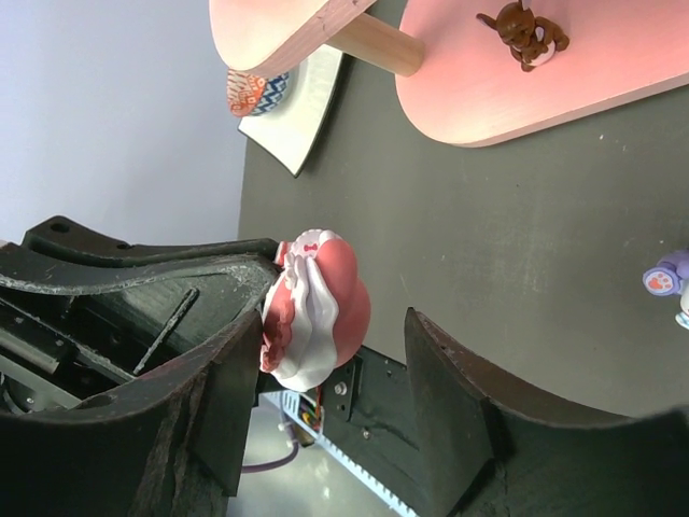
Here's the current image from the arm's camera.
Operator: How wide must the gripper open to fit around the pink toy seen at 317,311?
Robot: Just about 0.037 m.
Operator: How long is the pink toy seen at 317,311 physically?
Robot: My estimate is 0.054 m.
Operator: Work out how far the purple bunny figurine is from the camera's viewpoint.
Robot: About 0.198 m.
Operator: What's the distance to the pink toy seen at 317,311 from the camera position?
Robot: 0.133 m, roughly.
